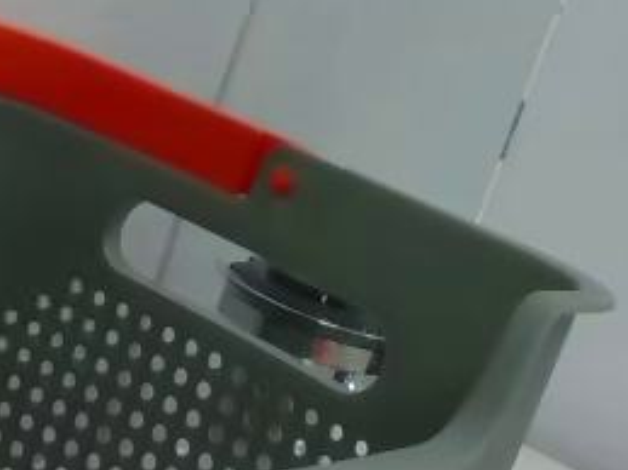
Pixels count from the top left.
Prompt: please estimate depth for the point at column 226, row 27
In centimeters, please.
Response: 67.0 cm

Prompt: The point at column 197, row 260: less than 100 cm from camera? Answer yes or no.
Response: Yes

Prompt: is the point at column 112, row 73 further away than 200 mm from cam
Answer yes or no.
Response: Yes

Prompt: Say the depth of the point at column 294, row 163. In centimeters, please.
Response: 46.9 cm

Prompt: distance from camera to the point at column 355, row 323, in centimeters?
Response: 61.9 cm

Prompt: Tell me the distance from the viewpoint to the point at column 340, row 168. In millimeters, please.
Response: 458 mm

